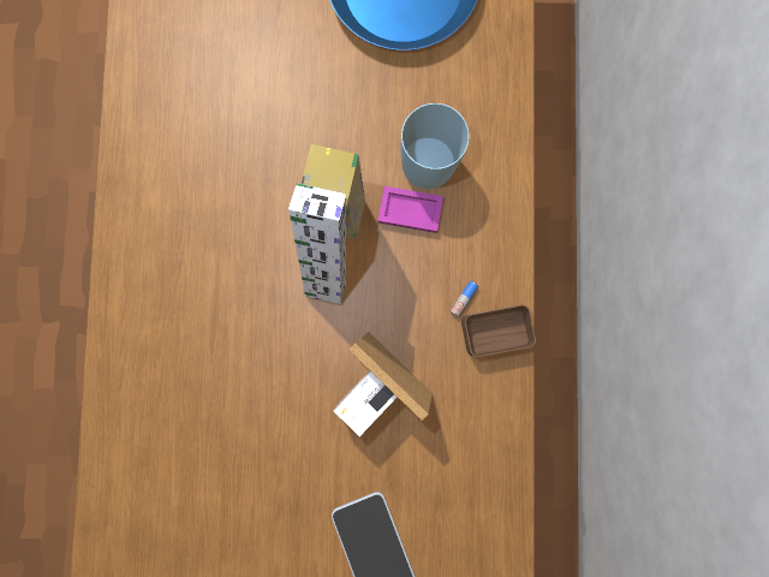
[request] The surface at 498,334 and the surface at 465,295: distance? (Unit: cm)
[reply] 7.1
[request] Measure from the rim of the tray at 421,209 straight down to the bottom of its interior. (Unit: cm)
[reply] 0.8
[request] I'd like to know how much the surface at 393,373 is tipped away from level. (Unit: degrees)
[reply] 77
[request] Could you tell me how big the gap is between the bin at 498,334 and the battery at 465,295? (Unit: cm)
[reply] 0.6
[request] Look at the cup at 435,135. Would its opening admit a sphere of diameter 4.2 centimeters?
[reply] Yep.
